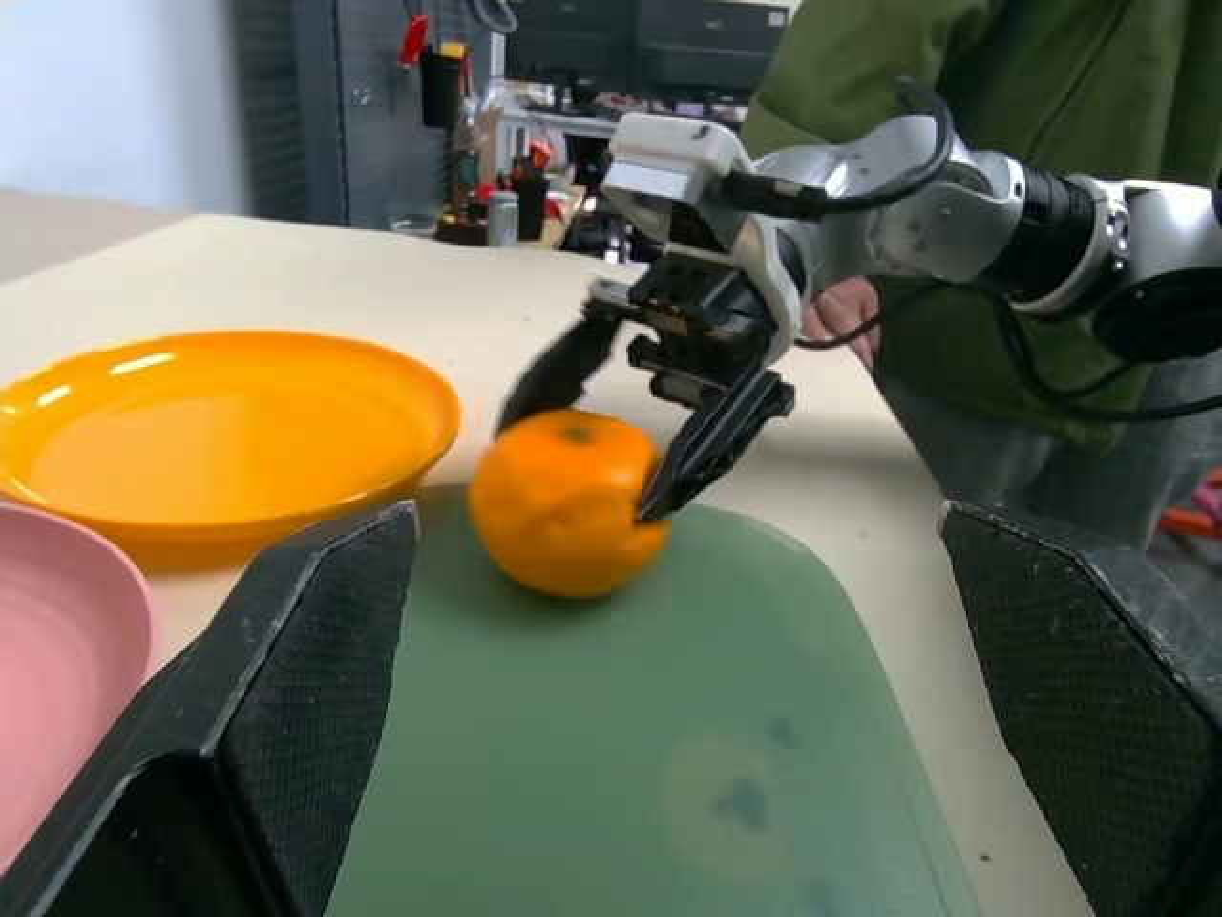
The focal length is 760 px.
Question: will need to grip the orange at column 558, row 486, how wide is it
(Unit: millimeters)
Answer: 59

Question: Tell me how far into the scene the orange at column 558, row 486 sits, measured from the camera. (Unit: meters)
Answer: 0.25

